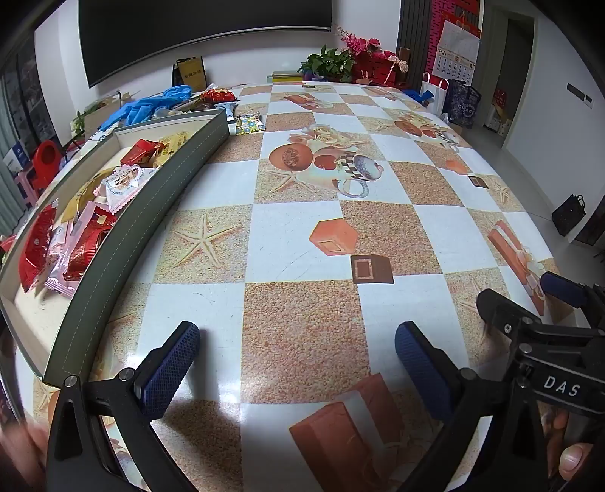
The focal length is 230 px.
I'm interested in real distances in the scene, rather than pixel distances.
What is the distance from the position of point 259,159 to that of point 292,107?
16.3cm

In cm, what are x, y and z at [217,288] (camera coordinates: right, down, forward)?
(-4.5, 1.7, 12.7)

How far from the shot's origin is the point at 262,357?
10.5cm

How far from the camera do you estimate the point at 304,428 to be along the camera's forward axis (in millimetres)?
85

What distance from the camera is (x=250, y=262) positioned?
13.7 cm

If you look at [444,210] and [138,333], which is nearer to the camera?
[138,333]

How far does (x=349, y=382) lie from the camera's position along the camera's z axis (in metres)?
0.097

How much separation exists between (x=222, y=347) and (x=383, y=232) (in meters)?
0.123

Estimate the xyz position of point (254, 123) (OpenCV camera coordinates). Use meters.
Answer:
(-0.052, -0.165, 0.246)

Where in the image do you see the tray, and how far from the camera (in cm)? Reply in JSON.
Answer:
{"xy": [178, 182], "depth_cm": 16.5}

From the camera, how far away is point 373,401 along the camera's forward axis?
0.091m

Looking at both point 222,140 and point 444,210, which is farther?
point 222,140

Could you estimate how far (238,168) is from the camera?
0.196 meters

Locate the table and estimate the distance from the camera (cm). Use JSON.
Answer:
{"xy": [303, 235], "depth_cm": 14.9}

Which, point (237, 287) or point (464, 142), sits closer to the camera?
point (237, 287)

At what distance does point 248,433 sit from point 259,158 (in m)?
0.214

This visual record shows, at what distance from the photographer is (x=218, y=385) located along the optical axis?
3.77 inches

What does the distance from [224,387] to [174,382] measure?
0.088ft

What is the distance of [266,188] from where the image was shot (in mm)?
177
